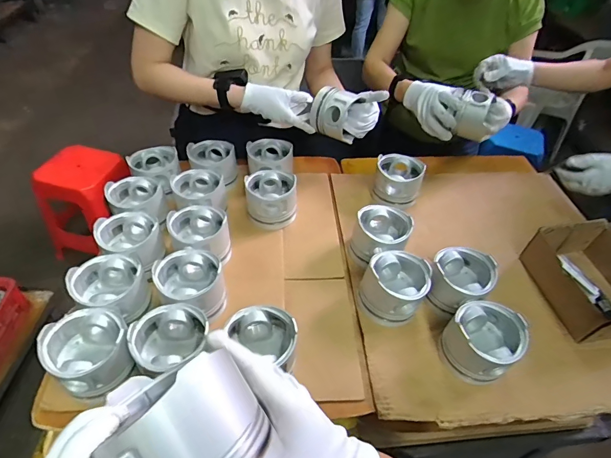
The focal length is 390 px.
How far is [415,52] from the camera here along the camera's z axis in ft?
3.558

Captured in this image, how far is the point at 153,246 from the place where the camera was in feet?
2.186

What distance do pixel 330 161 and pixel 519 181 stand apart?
44.2 cm

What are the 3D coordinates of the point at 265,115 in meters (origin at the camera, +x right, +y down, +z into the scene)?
(-0.086, -0.240, 0.819)

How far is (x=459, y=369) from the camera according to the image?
594 millimetres

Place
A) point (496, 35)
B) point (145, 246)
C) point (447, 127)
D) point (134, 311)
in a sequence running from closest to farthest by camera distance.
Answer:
point (134, 311), point (145, 246), point (447, 127), point (496, 35)

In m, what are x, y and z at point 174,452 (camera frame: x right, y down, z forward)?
(-0.081, 0.138, 0.239)

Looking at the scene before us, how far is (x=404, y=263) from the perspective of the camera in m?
0.666

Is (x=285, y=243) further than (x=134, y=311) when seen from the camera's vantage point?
Yes

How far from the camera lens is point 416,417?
55.8 centimetres

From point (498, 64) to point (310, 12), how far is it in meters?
0.433

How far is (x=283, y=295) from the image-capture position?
2.239 ft

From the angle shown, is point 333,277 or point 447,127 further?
point 447,127

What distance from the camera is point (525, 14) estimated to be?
93.6 centimetres

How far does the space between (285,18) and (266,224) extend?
1.433 feet

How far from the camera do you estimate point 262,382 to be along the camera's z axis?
30.6 cm

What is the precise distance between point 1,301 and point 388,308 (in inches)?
55.77

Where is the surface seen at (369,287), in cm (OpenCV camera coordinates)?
(10.7, 9.8, 64.4)

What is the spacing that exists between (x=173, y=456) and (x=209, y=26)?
766 mm

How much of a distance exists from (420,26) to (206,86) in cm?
62.0

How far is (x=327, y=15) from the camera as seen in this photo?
90.1 centimetres

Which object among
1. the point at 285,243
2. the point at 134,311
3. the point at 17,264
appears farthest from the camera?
the point at 17,264

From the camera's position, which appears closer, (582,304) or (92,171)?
(582,304)
